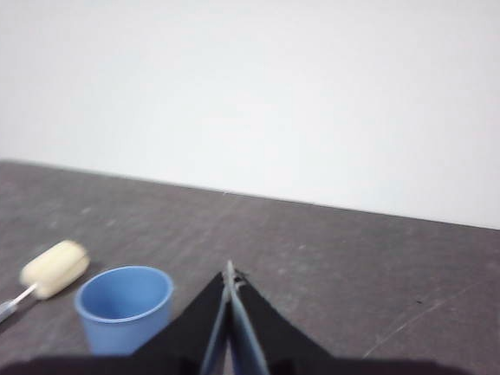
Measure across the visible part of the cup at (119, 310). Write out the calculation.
True size: about 7.7 cm
Edge pixels: (83, 324), (172, 292)
Apparent size = sqrt((172 - 83)^2 + (324 - 292)^2) = 95 px
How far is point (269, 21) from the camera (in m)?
0.677
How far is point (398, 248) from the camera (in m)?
0.638
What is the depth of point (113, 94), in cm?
82.5
